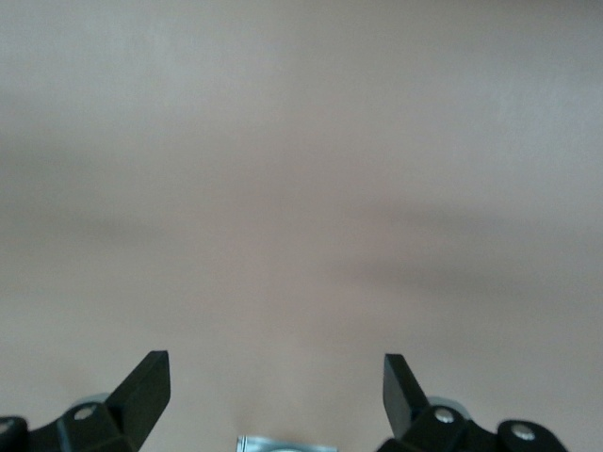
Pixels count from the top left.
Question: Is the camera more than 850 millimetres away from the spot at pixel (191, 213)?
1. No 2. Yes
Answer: 1. No

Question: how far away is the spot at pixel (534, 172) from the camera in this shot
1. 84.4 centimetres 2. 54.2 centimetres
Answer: 2. 54.2 centimetres

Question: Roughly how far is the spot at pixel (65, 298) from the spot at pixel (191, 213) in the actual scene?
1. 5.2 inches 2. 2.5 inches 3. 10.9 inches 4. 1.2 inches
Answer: 3. 10.9 inches

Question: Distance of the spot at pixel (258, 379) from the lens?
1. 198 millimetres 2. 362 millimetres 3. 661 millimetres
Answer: 3. 661 millimetres

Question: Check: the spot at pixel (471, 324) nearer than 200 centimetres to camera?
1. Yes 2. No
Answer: 1. Yes

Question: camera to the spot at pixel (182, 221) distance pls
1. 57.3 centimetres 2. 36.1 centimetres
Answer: 1. 57.3 centimetres

